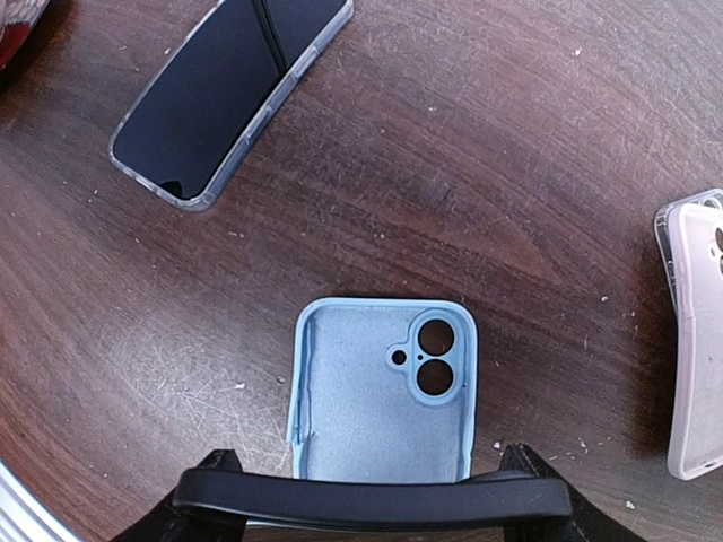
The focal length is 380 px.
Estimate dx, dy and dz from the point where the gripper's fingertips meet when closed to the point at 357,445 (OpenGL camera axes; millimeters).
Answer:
(-6, -24, -65)

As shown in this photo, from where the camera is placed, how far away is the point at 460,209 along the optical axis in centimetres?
17.4

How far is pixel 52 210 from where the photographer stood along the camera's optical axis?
0.17 m

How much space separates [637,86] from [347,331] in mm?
237

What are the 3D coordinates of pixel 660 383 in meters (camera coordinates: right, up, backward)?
(0.163, -0.064, -0.164)

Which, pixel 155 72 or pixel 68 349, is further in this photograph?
pixel 155 72

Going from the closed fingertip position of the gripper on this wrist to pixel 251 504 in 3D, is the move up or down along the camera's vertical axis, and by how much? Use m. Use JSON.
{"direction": "up", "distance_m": 0.016}

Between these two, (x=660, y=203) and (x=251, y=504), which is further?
(x=660, y=203)

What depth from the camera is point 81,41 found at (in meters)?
0.19

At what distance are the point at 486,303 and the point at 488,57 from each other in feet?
0.45

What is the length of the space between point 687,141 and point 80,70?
0.41m

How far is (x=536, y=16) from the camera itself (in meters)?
0.19

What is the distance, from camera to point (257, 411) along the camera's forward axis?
0.526 feet

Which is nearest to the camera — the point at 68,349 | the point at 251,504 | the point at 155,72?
the point at 251,504

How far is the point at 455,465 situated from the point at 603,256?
0.416 ft

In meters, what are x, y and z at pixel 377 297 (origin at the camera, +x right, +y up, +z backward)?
(0.005, -0.013, -0.168)

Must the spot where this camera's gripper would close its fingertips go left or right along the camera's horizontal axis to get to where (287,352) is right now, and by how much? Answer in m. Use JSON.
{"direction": "left", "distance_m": 0.037}

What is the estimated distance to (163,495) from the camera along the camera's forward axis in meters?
0.15

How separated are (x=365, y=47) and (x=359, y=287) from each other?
0.422 ft

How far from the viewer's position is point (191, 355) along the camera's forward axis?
16.3 cm

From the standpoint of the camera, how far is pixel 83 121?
0.18m

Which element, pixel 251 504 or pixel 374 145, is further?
pixel 374 145

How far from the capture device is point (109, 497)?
0.495ft

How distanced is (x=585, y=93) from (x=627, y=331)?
138 mm

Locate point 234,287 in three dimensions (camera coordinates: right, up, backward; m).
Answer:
(-0.060, -0.009, -0.167)

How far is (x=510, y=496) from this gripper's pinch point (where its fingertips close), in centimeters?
4.8

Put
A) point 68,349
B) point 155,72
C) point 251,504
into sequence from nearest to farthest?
point 251,504
point 68,349
point 155,72
